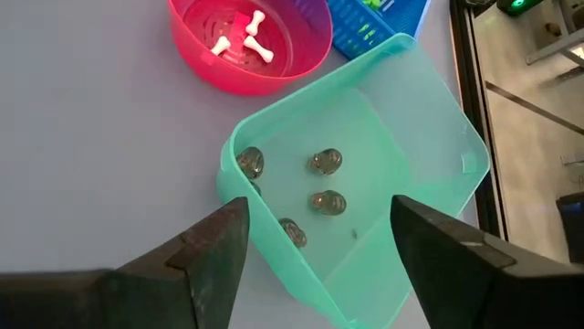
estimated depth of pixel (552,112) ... 240.1 cm
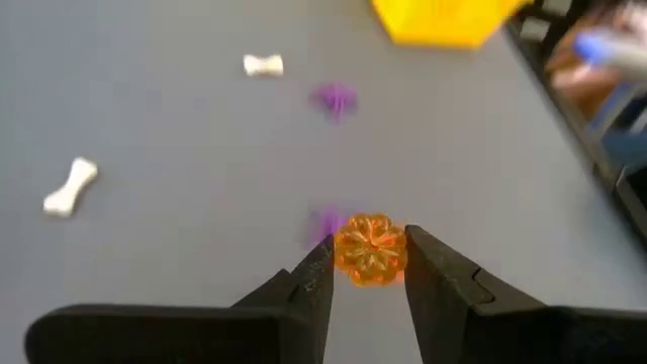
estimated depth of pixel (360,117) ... 21.3 cm
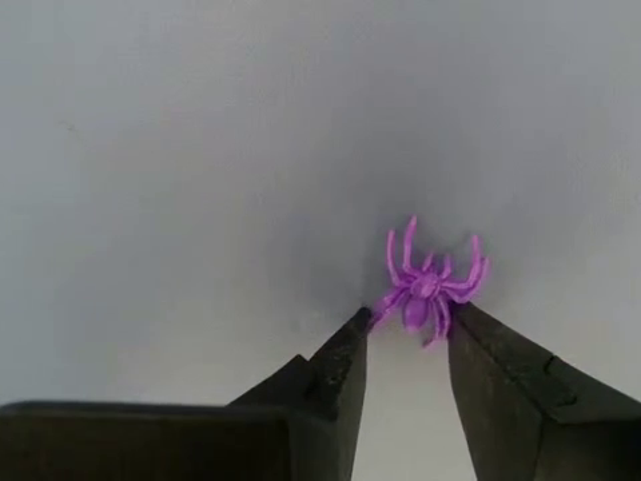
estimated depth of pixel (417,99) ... 8.8 cm
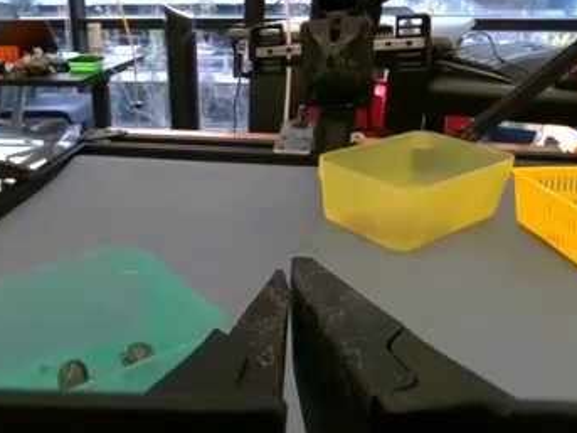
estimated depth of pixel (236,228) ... 56.2 cm
